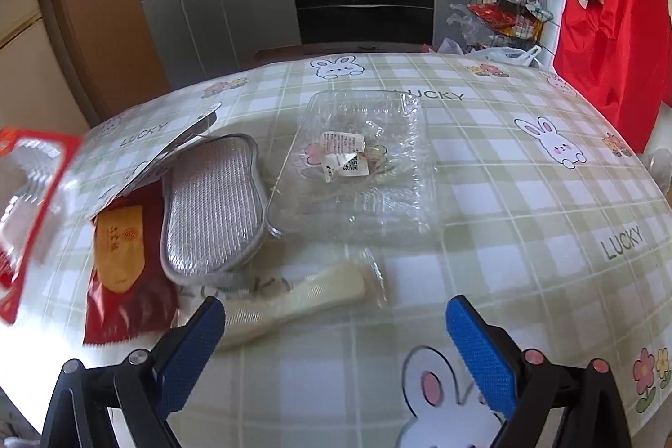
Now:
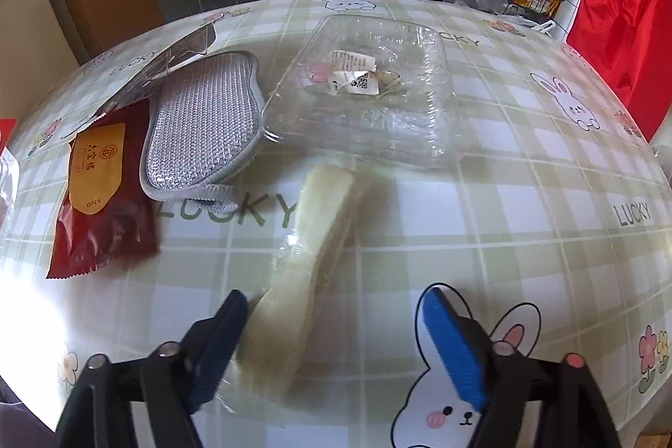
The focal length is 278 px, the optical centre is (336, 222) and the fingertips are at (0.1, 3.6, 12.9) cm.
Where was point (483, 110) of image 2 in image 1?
[465, 174]
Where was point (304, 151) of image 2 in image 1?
[303, 238]
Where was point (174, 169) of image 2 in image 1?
[192, 257]
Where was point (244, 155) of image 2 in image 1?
[251, 248]
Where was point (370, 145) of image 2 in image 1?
[362, 229]
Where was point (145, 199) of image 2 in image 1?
[169, 282]
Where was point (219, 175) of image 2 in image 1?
[232, 265]
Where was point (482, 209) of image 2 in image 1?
[463, 276]
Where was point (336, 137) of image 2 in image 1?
[332, 224]
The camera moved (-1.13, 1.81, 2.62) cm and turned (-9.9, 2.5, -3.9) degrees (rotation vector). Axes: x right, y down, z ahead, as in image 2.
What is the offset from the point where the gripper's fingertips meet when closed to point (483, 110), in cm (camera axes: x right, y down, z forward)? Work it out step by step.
Same point in image 1: (465, 174)
Lens distortion: too large to triangulate
Depth by eye ≈ 18.6 cm
Right of the camera ≈ 11.7 cm
Down from the camera ≈ -9.0 cm
From the fingertips = (right, down, depth) - fingertips = (11.7, -9.0, 18.6) - (0.1, 3.6, 12.9) = (11.6, -12.6, 5.7) cm
Between the fingers? no
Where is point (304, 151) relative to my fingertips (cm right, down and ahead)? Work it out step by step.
Same point in image 1: (303, 238)
Lens distortion: small
Corrected for the turn = (303, 238) rotated by (9.9, -2.5, 3.9) degrees = (291, 187)
Shift in y = 187 - 151 = 36 px
Pixels from centre = 187 - 222 = -35 px
Depth = (focal length · move down - pixels from centre · move ahead) / shift = (278 · 1.81 - (-35) · 2.62) / 36 = (503.18 - (-91.7)) / 36 = 594.88 / 36 = 16.5 cm
Right of the camera ≈ -2.0 cm
Down from the camera ≈ -4.4 cm
From the fingertips = (right, down, depth) - fingertips = (-2.0, -4.4, 16.5) - (0.1, 3.6, 12.9) = (-2.1, -8.0, 3.6) cm
Between the fingers? no
